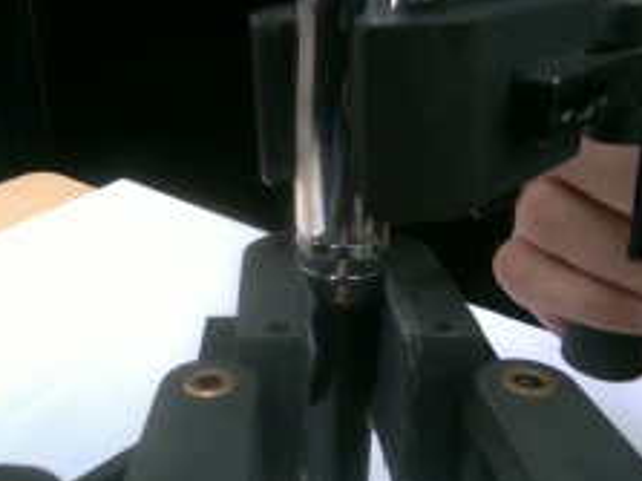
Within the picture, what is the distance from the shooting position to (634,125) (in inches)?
3.59

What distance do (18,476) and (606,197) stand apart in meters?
0.135

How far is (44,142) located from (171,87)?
37.9 cm

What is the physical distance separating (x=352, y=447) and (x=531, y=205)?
94 mm

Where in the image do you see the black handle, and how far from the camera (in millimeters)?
(341, 375), 89 millimeters

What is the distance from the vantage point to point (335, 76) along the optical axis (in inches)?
2.99

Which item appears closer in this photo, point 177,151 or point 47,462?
point 47,462

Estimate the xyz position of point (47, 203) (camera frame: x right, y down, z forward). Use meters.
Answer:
(-0.249, -0.034, 0.549)

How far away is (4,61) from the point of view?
1.272 metres

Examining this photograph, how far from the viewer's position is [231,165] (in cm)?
127.7

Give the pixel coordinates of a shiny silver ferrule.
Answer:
(352, 87)

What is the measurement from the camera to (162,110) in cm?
130.4

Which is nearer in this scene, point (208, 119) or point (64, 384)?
point (64, 384)

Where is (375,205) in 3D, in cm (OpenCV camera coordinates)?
(0.6, -0.4, 7.5)

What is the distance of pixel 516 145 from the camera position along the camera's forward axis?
3.14 inches

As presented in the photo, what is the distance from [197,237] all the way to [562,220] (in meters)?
0.380

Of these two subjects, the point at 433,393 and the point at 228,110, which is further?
the point at 228,110

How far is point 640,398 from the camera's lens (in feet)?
1.362

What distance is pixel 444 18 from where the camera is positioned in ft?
0.216
